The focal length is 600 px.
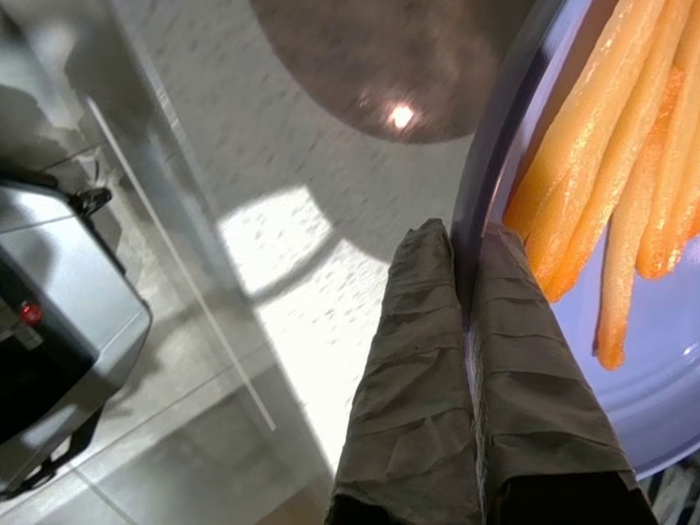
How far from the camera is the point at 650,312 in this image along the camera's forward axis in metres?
0.186

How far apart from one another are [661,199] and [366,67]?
11.4cm

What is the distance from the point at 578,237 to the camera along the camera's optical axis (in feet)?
0.468

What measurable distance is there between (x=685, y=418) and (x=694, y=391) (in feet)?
0.034

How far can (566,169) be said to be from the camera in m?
0.127

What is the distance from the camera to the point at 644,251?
0.162m

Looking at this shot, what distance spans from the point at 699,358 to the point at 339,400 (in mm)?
161

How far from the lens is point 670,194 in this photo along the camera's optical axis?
151 mm

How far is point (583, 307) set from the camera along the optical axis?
17.0 centimetres

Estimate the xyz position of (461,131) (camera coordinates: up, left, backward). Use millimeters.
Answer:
(56, -48, -257)

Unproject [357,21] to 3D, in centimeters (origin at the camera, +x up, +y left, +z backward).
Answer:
(8.3, -0.3, -20.8)

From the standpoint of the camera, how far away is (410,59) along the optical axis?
0.741ft

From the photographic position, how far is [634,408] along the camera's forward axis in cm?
19.7

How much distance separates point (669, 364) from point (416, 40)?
0.149 m

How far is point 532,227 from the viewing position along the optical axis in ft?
0.438

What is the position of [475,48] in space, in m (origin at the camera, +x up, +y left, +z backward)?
(0.086, -0.051, -0.239)
